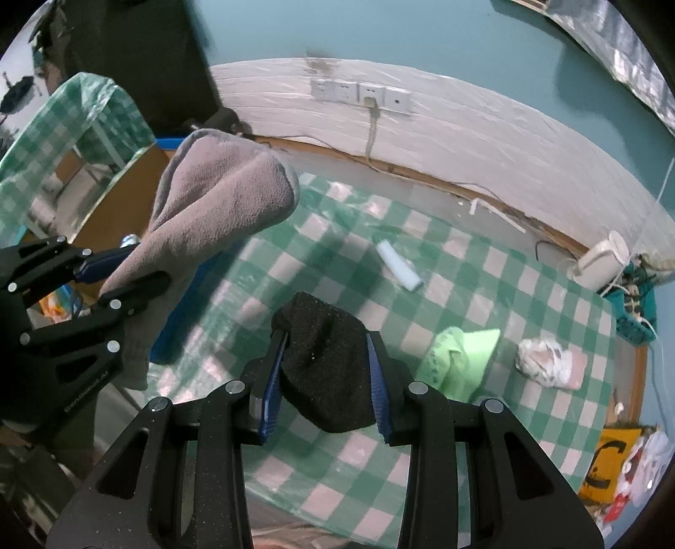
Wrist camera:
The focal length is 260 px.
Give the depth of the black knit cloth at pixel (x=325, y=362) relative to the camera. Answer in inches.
roughly 4.0 in

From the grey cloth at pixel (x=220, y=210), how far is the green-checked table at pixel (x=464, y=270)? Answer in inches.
roughly 11.3 in

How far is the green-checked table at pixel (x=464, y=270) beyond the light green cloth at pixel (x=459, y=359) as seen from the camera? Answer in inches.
roughly 3.2 in

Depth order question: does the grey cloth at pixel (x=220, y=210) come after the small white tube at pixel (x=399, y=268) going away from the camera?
no

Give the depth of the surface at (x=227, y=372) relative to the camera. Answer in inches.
roughly 10.5 in

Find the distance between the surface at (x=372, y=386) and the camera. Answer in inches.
roughly 3.6 in

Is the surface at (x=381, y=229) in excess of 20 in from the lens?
no

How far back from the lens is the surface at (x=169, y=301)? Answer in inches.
roughly 6.2 in

